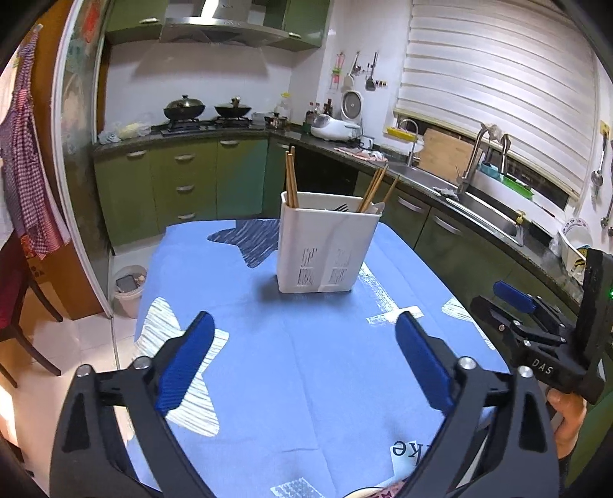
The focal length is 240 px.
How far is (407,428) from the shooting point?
210 mm

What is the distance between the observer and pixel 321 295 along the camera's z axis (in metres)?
0.396

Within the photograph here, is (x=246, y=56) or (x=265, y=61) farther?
(x=265, y=61)

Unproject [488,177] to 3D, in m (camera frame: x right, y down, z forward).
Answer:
(1.020, -0.409, 0.964)

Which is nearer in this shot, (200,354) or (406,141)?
(200,354)

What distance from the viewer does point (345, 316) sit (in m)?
0.362

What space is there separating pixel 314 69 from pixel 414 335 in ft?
7.315

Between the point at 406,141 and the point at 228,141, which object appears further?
the point at 228,141

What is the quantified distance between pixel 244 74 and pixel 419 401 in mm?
2331

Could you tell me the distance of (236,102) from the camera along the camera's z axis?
137.4 cm

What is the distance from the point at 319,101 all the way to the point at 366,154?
99.2cm

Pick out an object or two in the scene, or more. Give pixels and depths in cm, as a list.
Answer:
- white plastic utensil holder (326,249): 34.2 cm
- blue tablecloth (306,363): 28.3 cm
- small bin (128,287): 95.8 cm
- pale spoon (377,208): 33.7 cm

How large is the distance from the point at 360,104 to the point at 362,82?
23.8 centimetres

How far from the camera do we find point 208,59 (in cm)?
133.5

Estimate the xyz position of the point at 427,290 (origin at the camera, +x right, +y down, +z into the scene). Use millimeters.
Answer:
(259, 83, 446)

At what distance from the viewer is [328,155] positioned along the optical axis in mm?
1162

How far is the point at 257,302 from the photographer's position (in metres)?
0.361

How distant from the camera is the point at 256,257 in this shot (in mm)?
455
